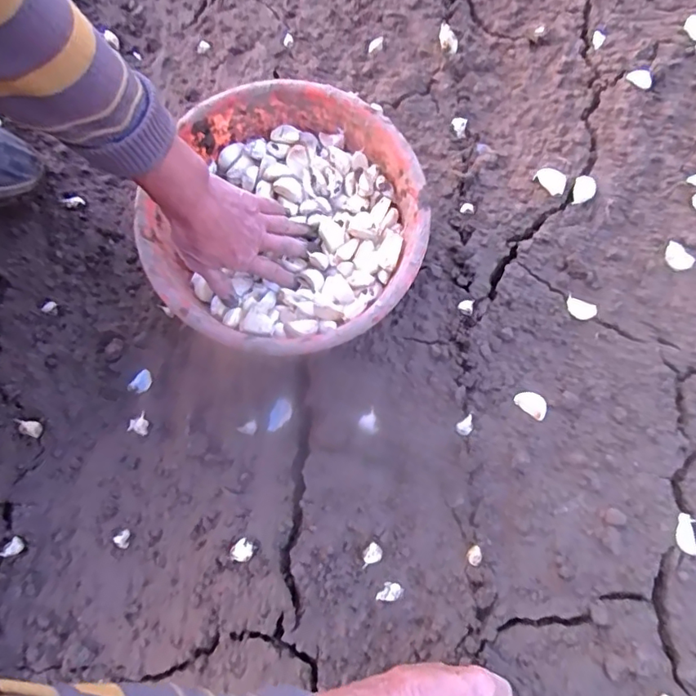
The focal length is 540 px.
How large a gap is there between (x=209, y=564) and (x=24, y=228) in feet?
1.415

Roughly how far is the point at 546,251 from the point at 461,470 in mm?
267

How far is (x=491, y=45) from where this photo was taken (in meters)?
0.727

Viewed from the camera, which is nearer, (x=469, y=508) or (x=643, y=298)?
(x=469, y=508)

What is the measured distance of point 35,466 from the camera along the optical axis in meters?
0.570

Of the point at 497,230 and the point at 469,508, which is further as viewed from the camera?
the point at 497,230

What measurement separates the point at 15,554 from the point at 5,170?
1.307 feet

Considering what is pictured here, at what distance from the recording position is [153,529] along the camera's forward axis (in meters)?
0.555

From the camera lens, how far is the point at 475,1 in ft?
2.448

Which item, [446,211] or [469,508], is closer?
[469,508]

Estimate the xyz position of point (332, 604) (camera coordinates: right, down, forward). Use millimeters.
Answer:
(-15, 248, 518)

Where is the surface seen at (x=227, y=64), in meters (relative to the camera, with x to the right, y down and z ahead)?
(-0.162, -0.380, 0.718)

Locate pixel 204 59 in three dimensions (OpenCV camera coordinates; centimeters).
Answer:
(-19.4, -39.1, 72.4)

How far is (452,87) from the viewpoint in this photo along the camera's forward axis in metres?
0.693

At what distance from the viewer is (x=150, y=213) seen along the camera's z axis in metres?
0.540

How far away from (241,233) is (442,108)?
34.0 centimetres

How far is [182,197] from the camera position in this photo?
0.439 m

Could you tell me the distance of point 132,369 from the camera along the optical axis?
1.980 feet

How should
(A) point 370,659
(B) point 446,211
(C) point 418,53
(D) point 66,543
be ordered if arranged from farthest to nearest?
(C) point 418,53
(B) point 446,211
(D) point 66,543
(A) point 370,659

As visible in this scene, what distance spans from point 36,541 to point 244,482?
223 mm

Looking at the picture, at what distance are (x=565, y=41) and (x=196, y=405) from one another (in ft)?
2.162

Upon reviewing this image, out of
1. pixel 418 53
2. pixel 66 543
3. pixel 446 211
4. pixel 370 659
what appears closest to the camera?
pixel 370 659

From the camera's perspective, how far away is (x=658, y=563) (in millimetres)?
514
